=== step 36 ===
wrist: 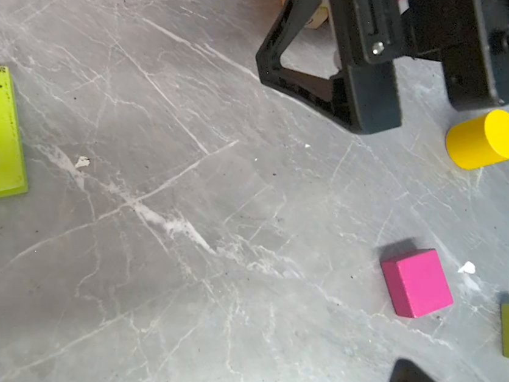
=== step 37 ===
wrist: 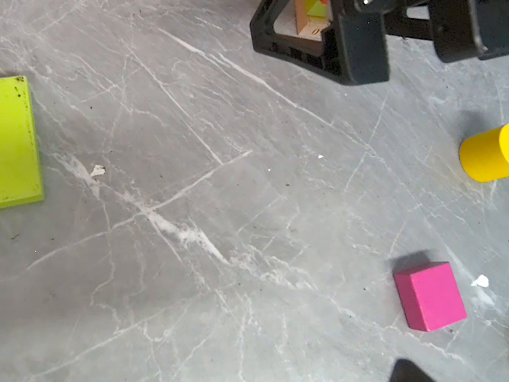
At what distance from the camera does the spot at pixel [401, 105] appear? Roughly 11.7 in.
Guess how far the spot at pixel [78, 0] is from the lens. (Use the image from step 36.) I'd estimate 8.8 in.
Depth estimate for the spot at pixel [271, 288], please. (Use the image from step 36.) I'd say 9.5 in.
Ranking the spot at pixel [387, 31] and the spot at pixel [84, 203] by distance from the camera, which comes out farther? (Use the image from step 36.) Probably the spot at pixel [84, 203].
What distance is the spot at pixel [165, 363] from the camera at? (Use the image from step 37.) I'd estimate 8.4 in.
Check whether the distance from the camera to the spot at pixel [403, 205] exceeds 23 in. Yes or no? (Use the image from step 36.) no
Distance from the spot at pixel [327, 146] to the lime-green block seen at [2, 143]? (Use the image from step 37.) Looks like 7.4 in.
